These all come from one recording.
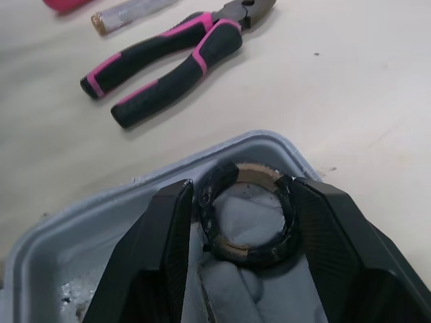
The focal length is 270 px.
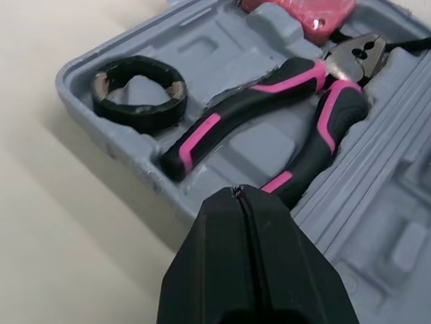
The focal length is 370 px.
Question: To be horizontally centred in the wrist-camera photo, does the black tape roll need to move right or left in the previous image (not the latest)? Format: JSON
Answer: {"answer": "left"}

